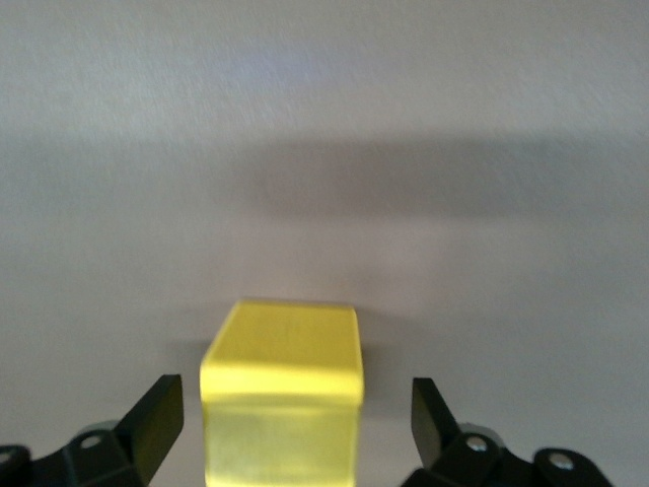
* **farther one between pixel (90, 99) and pixel (87, 423):** pixel (87, 423)
* **true distance pixel (87, 423) to pixel (90, 99) (cm):** 14.4
* **depth to pixel (147, 45) (cm):** 13.6
* **distance camera to pixel (610, 221) (cm):** 15.0
* **real distance pixel (504, 235) to pixel (147, 45) (cm):** 14.9
* **Euclidean pixel (70, 333)–pixel (610, 221) (cm):** 22.6
* **depth to pixel (378, 405) (cm):** 17.5
* **depth at pixel (70, 333) (cm):** 16.8
